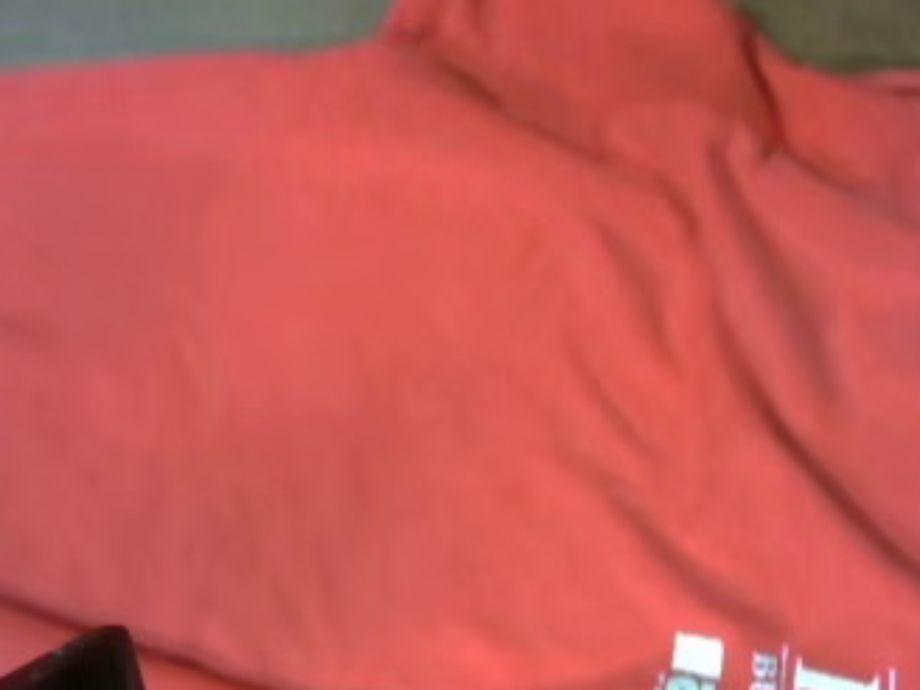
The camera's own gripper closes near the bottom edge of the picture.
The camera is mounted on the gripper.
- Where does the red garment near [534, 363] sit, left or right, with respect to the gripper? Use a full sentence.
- With the gripper as reference, the red garment near [534, 363] sits to the left.
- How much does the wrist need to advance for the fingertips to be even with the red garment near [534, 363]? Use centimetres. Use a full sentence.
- The fingertips would draw even with the red garment near [534, 363] after a forward move of 18.5 centimetres.
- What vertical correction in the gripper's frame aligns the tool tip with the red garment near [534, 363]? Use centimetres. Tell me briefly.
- Go 5.3 centimetres down.
